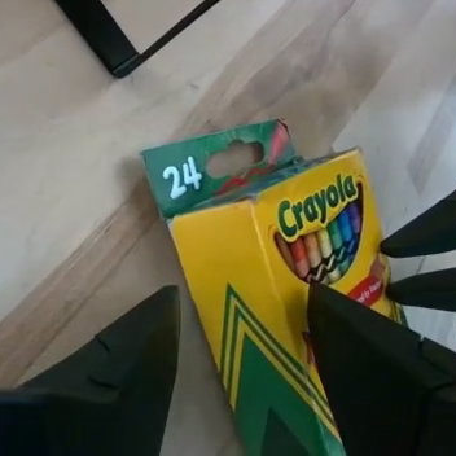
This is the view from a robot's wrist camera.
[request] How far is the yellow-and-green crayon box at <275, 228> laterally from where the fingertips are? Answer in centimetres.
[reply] right 0.6 cm
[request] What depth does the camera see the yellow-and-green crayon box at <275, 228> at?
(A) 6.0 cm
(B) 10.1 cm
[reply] (B)
